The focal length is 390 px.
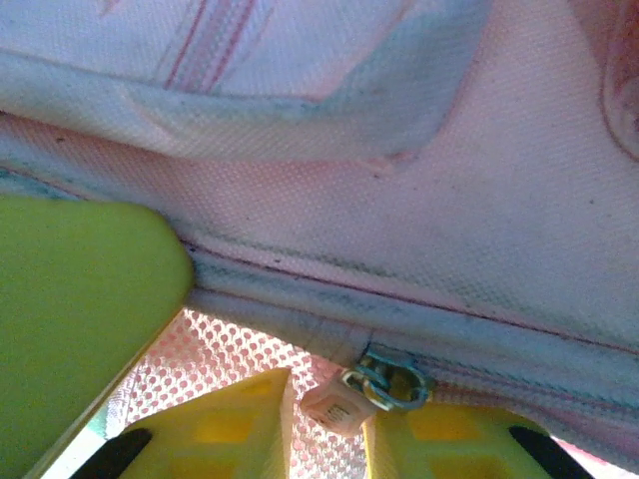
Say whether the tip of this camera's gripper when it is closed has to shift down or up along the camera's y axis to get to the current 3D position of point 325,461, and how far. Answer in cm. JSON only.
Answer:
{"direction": "down", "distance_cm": 2.4}

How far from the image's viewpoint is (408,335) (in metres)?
0.067

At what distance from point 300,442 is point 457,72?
0.309ft

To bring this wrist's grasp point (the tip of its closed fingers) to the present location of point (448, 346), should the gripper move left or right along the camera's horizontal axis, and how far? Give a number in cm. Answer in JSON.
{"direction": "right", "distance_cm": 2.0}

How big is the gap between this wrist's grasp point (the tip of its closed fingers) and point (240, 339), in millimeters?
26

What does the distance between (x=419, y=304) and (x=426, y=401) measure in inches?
0.76

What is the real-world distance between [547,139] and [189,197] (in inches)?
2.46

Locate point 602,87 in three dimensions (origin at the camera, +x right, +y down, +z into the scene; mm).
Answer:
(45, -25, 62)

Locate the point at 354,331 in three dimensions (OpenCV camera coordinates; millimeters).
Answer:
(6, 15, 68)

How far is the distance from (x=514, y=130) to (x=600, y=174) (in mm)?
16

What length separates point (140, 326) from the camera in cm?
5.0

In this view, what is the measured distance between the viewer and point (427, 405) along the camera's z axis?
7.2 centimetres

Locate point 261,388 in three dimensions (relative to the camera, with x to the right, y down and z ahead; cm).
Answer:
(-1.2, 3.0, 7.9)

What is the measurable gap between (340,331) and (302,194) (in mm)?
25

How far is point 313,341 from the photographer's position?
0.225 ft

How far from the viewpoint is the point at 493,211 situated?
6.6cm

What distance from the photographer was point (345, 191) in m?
0.068

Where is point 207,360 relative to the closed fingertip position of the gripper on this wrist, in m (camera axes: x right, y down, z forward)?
(-0.032, -0.003, 0.011)

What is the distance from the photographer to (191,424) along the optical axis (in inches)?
2.65

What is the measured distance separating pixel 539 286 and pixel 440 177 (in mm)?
25

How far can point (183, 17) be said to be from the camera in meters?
0.069

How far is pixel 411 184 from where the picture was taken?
67 mm
